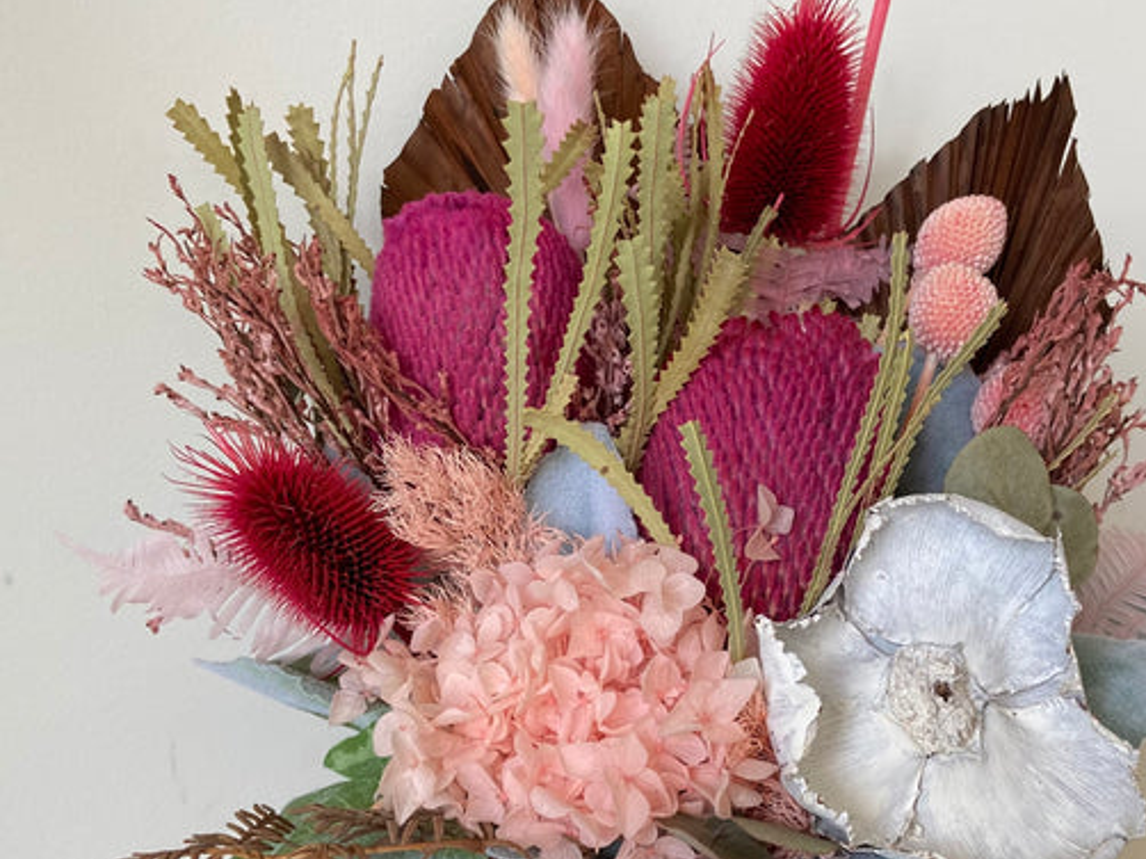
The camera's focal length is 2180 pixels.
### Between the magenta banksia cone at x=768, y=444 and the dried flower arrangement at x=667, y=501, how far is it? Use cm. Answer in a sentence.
The dried flower arrangement at x=667, y=501 and the magenta banksia cone at x=768, y=444 sit about 3.4 centimetres from each other.

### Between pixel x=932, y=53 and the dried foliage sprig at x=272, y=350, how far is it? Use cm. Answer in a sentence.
The dried foliage sprig at x=272, y=350 and pixel x=932, y=53 sit about 31.6 centimetres from each other.

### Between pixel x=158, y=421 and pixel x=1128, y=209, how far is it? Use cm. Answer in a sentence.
Pixel x=1128, y=209 and pixel x=158, y=421 sit about 38.7 centimetres from each other.

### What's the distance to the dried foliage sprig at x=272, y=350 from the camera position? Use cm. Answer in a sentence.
The distance from the camera to the dried foliage sprig at x=272, y=350 is 59.0 centimetres.

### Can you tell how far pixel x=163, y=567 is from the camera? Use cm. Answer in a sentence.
Pixel x=163, y=567 sits 58.9 centimetres from the camera.

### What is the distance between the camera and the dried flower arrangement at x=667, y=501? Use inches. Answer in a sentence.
In camera coordinates, the dried flower arrangement at x=667, y=501 has a depth of 23.0 inches.

